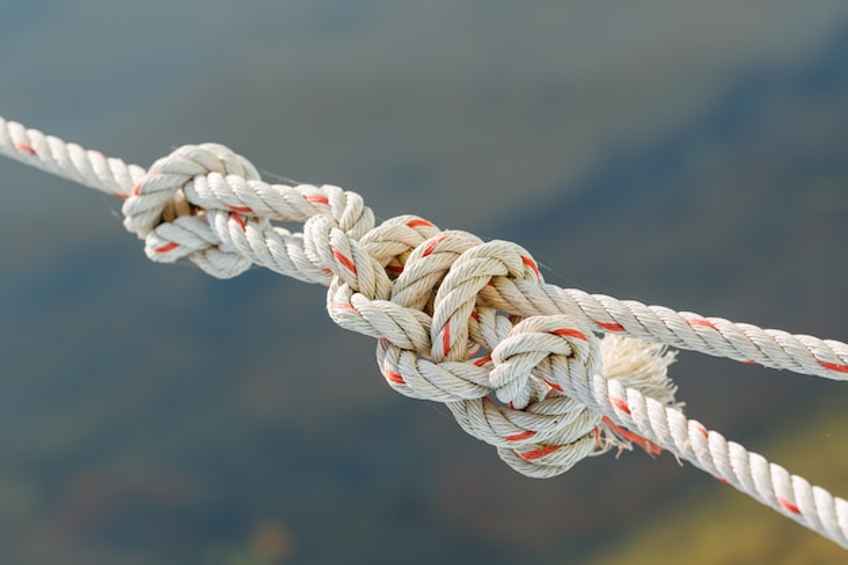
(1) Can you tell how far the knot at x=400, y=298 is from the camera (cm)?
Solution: I'd estimate 42.5 cm.
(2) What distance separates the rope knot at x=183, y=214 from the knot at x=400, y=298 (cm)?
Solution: I get 10.7 cm.
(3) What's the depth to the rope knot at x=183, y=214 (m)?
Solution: It's 0.495 m away.
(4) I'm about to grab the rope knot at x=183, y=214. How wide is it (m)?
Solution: That'd be about 0.038 m.
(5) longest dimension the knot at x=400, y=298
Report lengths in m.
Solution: Roughly 0.166 m.
